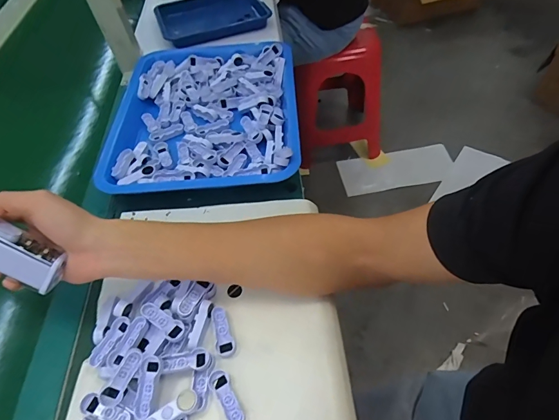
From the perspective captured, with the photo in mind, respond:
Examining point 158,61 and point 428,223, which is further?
point 158,61

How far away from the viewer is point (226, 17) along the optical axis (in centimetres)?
77.4

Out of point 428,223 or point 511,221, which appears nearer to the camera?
point 511,221

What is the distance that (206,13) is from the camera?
2.534 ft

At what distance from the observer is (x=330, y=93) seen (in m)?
1.636

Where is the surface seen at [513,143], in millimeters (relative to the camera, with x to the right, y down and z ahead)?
(850, -240, 1315)

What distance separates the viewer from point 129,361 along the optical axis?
0.329m

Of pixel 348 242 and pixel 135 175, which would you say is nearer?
pixel 348 242

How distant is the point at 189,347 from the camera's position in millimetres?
348

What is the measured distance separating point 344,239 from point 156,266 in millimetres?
177

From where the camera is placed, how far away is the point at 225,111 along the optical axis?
565 millimetres

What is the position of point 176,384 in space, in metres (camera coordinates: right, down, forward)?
(-0.095, 0.162, 0.342)

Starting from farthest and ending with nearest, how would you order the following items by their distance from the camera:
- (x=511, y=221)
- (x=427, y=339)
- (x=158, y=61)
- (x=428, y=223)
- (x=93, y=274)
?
(x=427, y=339), (x=158, y=61), (x=93, y=274), (x=428, y=223), (x=511, y=221)

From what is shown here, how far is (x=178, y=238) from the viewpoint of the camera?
1.129ft

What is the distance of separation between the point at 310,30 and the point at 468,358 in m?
1.034

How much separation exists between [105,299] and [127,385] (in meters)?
0.097

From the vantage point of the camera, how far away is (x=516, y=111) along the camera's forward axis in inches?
54.32

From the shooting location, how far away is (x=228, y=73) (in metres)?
0.603

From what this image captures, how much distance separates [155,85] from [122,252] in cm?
36.5

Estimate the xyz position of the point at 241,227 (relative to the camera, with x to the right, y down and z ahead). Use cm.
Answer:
(-3.7, 1.7, 35.9)

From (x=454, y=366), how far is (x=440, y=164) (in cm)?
77.1

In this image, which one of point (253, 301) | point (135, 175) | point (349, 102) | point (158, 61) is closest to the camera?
point (253, 301)

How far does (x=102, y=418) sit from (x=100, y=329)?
79 millimetres
